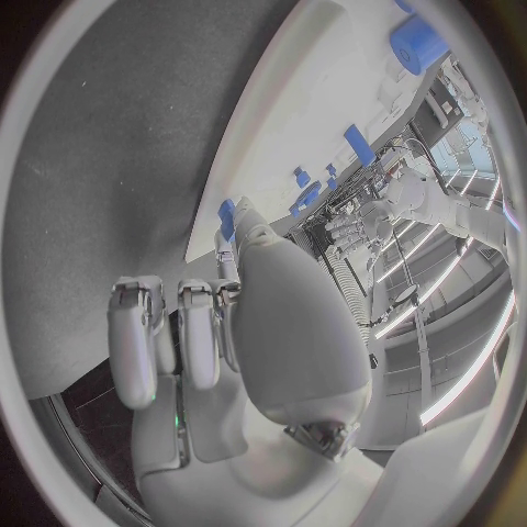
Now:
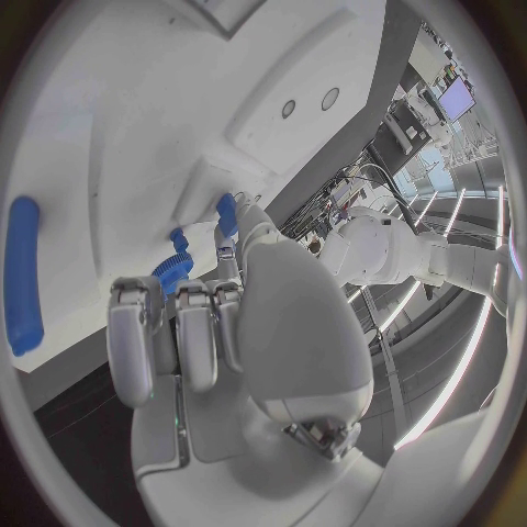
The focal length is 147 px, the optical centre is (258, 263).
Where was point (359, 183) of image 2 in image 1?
[402, 152]
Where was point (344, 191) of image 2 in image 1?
[390, 157]
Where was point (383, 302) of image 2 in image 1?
[421, 280]
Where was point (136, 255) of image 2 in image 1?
[316, 169]
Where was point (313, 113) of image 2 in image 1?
[389, 118]
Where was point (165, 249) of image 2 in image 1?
[319, 172]
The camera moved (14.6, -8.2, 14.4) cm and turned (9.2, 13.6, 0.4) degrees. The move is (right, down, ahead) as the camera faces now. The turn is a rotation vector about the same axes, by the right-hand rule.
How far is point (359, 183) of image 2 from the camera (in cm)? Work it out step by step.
Match in image 1: (402, 152)
Lens distortion: too large to triangulate
Depth ≈ 64.3 cm
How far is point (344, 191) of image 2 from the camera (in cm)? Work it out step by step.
Match in image 1: (390, 157)
Lens distortion: too large to triangulate
Depth ≈ 67.6 cm
